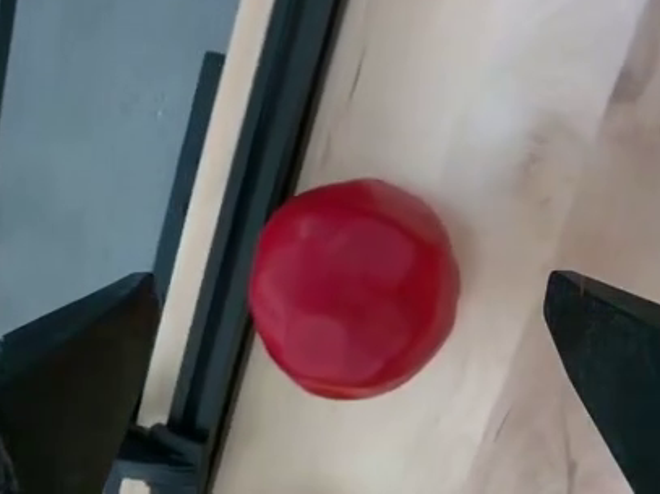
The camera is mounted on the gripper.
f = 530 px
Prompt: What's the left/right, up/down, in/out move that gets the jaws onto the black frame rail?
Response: 24 millimeters to the left, 9 millimeters up and 89 millimeters forward

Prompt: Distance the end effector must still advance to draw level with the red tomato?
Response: 28 millimeters

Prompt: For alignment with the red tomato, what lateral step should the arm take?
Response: 4 millimeters to the right

